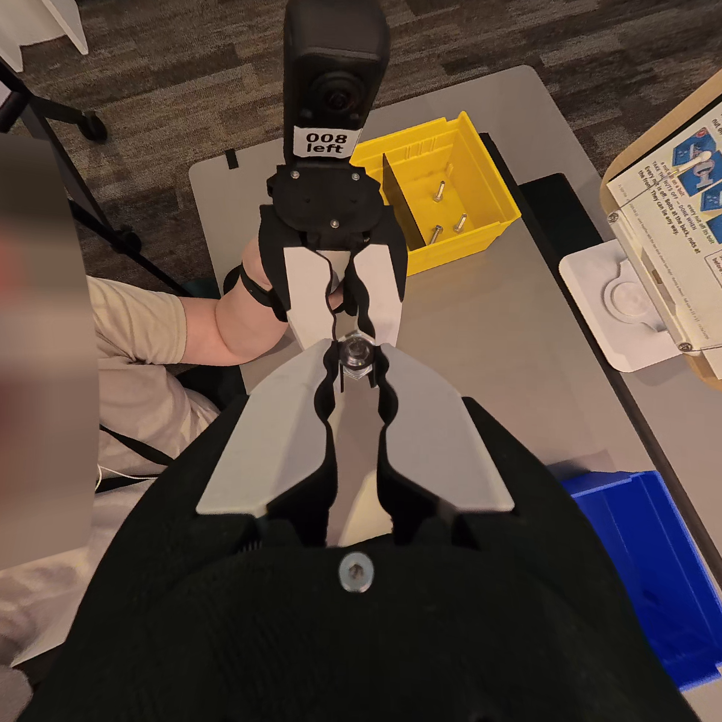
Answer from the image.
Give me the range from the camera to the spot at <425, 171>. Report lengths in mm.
579 millimetres.

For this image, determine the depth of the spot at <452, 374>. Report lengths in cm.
51.1 centimetres.

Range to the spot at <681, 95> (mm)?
1534 millimetres.

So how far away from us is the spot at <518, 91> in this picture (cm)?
63.5 centimetres.

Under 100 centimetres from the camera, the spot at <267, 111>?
Nope.

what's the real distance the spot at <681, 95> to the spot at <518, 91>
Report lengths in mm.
1759 millimetres.

